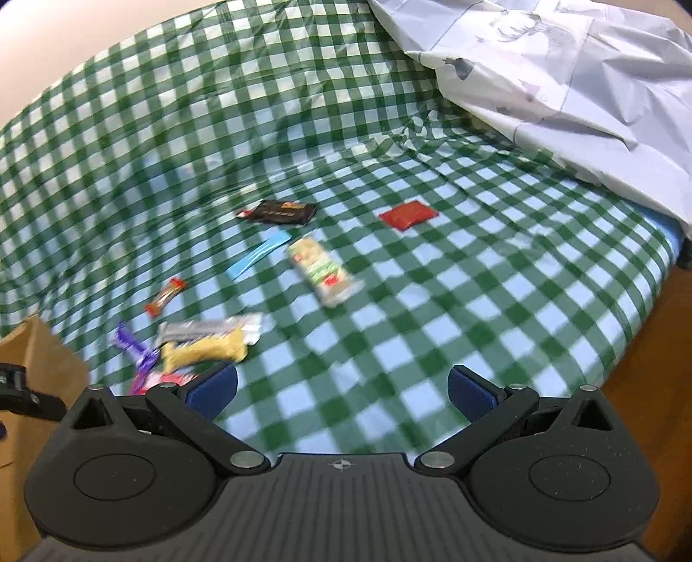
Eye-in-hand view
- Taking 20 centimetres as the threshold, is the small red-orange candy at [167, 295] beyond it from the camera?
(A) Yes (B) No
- (A) Yes
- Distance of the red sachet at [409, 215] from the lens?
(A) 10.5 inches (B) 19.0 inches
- (B) 19.0 inches
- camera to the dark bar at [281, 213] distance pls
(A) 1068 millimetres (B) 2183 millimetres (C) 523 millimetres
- (C) 523 millimetres
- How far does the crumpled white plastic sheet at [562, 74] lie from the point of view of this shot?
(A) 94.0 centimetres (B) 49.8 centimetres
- (B) 49.8 centimetres
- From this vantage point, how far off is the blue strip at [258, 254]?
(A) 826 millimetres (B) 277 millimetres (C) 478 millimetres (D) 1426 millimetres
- (C) 478 millimetres
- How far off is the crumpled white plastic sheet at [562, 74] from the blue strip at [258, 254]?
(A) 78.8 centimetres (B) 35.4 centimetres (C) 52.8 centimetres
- (A) 78.8 centimetres
